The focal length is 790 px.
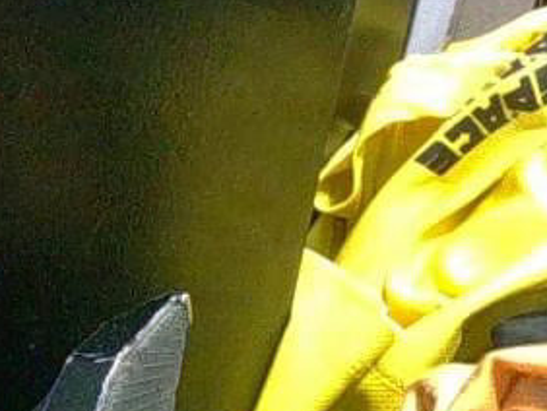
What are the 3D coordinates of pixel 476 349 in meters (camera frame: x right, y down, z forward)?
(0.066, 0.047, 0.253)

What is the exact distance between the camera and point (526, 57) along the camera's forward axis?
12.39 inches

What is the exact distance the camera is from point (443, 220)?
30.3 cm

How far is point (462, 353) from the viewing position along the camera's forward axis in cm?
25.3

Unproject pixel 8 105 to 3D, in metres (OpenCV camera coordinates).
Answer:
(-0.041, -0.015, 0.127)

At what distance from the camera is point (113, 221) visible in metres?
0.17

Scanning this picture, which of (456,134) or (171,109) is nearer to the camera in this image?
(171,109)

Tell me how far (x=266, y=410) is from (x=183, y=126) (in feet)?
0.42

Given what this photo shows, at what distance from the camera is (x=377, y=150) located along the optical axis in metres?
0.32

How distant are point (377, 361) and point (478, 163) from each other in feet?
0.32

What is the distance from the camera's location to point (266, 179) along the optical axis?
233 mm

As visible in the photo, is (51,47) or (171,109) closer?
(51,47)

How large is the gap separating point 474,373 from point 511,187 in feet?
0.42

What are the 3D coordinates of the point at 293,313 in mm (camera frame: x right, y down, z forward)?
(7, 39, 284)

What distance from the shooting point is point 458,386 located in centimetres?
19.3

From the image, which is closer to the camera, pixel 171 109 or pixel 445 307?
pixel 171 109

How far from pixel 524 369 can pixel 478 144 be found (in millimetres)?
153

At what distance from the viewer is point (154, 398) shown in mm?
99

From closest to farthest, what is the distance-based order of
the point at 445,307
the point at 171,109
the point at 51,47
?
the point at 51,47 < the point at 171,109 < the point at 445,307

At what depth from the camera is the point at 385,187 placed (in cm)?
31.5

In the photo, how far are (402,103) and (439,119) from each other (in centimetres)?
1.6

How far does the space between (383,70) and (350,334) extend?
0.524 feet

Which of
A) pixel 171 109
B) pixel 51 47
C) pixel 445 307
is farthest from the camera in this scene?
pixel 445 307
